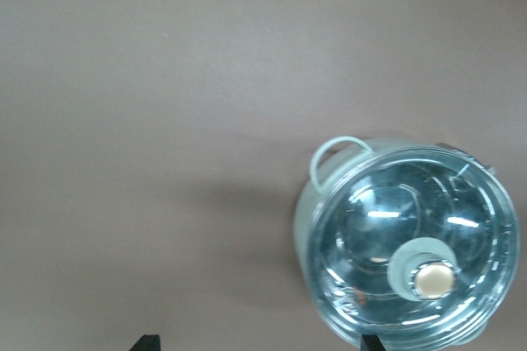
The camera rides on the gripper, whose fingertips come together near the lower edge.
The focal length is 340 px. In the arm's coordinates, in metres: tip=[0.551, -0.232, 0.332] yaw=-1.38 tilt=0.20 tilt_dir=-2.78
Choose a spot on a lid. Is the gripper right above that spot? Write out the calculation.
Lid: at (413, 253)
Spot straight below the gripper: (267, 190)
Offset right in the image ≈ 0.144 m
Offset up in the image ≈ -0.028 m
Image right, in the arm's axes = (cos(yaw), sin(yaw)) = (cos(-1.38), sin(-1.38)) = (0.190, -0.982)
Image up, in the arm's axes = (-sin(yaw), cos(yaw)) = (0.982, 0.190)
Move = offset right * image right + offset up * image up = 0.144 * (0.190, -0.982) + (-0.028) * (0.982, 0.190) = (0.000, -0.147) m
Goal = tip + move = (0.551, -0.232) + (0.000, -0.147) = (0.551, -0.379) m
Length of the move = sqrt(0.000^2 + (-0.147)^2) = 0.147 m
Lined up (within 0.02 m)? 0.147 >= 0.02, so no
